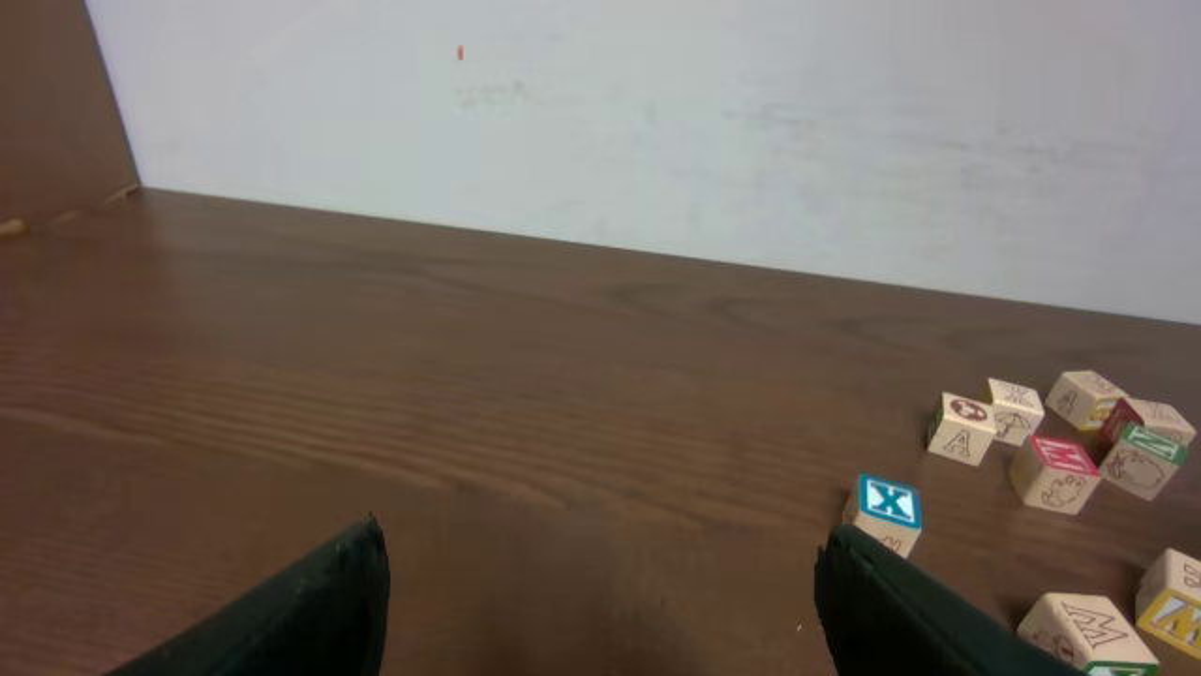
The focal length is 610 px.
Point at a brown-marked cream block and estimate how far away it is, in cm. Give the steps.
Position in the image: (961, 432)
Edges: (953, 457), (970, 401)
Size in the image = √((970 − 953)² + (457 − 401)²) = 59 px
Physical size ≈ 3.6 cm
Depth = focal length × physical size / size in the image = 610 × 3.6 / 59 = 37.2 cm
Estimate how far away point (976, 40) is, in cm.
49.3
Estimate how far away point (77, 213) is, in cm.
57.7
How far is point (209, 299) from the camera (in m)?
0.468
